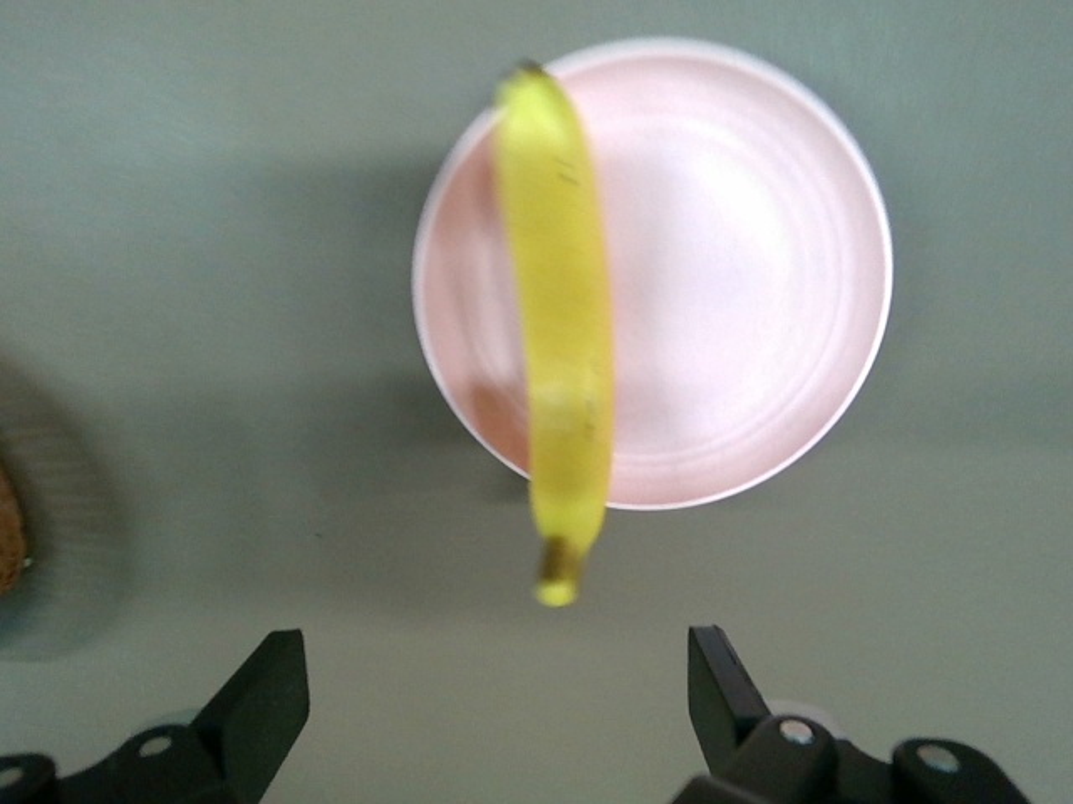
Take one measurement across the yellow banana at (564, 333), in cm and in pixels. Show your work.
Physical size ≈ 3.9 cm
Edges: (523, 337), (611, 329)
Size in pixels = √((611 - 523)² + (337 - 329)²) = 88 px
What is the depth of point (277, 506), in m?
0.370
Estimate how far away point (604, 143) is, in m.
0.267
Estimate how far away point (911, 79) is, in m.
0.253
